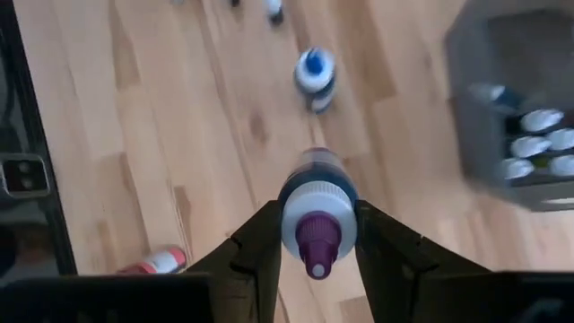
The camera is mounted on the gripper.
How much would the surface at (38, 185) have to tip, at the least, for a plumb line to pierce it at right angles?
82°.
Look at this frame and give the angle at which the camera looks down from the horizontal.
83°.
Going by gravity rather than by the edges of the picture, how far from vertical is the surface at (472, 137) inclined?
87°.
